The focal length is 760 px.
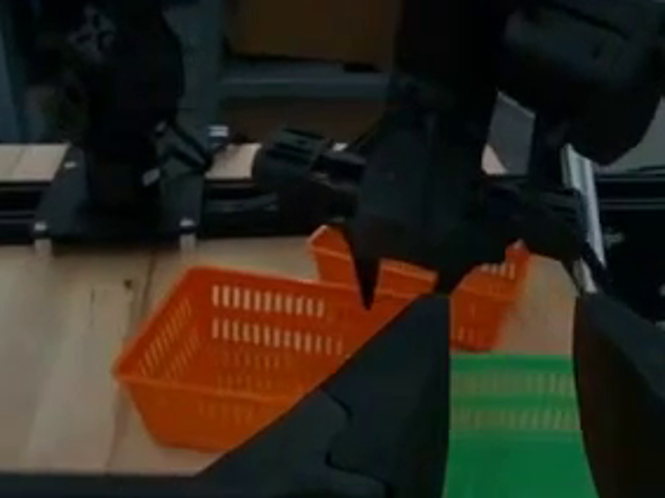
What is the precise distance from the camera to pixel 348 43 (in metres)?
2.583

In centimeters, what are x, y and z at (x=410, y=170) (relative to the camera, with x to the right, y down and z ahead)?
(3.9, -3.8, 36.8)

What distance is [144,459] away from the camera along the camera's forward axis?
0.475m

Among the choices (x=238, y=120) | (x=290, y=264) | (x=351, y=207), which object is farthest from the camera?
(x=238, y=120)

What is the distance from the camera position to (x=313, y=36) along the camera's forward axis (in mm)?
2566

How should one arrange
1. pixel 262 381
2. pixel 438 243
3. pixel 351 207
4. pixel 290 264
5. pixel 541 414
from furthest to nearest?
pixel 290 264, pixel 262 381, pixel 541 414, pixel 351 207, pixel 438 243

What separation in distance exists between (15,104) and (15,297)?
2223 mm

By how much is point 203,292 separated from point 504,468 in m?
0.232

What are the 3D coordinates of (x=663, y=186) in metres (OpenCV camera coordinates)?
(0.348, -0.065, 0.756)

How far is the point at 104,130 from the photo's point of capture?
616 millimetres

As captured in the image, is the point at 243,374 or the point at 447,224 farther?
the point at 243,374

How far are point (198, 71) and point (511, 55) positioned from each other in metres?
2.308

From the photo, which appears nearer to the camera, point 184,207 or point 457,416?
point 457,416

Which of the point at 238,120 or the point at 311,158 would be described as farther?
the point at 238,120

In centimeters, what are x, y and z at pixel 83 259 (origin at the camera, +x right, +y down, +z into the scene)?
(-19.9, 0.7, 66.1)

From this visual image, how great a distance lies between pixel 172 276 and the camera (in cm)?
64.2

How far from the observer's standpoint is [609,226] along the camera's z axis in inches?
28.19

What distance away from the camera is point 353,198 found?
1.351 ft

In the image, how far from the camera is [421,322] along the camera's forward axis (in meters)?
0.094

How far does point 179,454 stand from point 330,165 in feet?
0.644

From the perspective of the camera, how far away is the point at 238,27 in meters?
2.535

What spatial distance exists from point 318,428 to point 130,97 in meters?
0.559

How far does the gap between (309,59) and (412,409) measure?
2.636 metres
